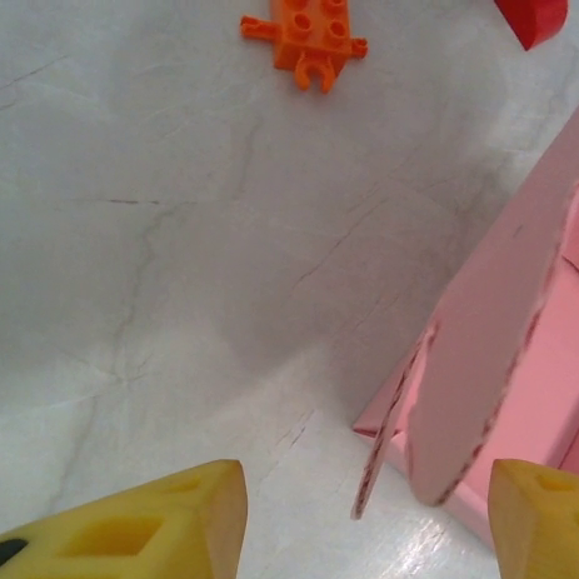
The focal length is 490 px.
To aim at the orange toy brick at (308,31), where should the TCP go, across and up or down? No need to be exact. Reply in plain English. -> Adjust 1 inch left and 3 inches up.
